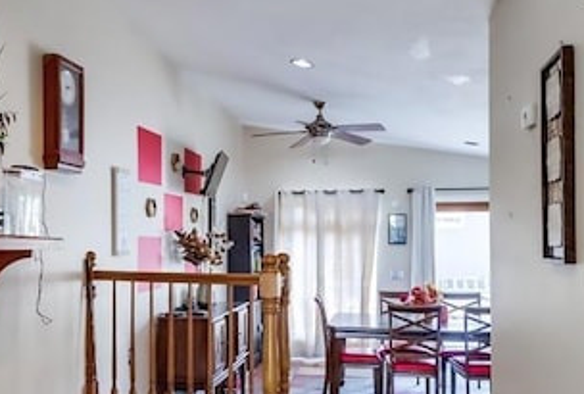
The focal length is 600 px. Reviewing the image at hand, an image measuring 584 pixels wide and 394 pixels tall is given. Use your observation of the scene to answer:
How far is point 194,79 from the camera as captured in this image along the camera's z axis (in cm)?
571

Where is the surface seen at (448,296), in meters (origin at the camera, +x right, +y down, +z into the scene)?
(1.75, 1.14, 6.81)

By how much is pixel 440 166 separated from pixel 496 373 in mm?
4708

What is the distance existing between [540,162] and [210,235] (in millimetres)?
4005

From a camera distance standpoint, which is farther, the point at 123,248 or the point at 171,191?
the point at 171,191

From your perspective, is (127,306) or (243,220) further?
(243,220)

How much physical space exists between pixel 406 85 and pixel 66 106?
2713mm

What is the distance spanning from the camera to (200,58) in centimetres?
494

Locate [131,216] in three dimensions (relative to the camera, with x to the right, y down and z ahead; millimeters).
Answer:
(-1137, 140, 4166)

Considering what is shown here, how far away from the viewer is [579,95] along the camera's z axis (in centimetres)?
186

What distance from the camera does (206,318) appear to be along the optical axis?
4.20m

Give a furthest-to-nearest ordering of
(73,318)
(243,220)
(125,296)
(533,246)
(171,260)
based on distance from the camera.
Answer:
1. (243,220)
2. (171,260)
3. (125,296)
4. (73,318)
5. (533,246)

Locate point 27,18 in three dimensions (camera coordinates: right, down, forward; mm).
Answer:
(-1319, -884, 2977)

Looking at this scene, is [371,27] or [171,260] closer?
[371,27]

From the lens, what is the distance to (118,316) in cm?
394

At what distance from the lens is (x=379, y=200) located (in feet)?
25.4

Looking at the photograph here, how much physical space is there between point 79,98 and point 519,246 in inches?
94.9

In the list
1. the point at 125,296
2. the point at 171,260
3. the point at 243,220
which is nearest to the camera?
the point at 125,296

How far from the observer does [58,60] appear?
3111 mm

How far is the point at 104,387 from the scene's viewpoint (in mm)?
3635

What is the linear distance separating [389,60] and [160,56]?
1849 millimetres

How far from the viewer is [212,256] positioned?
212 inches

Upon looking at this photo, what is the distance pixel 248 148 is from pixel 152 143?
3.51 metres
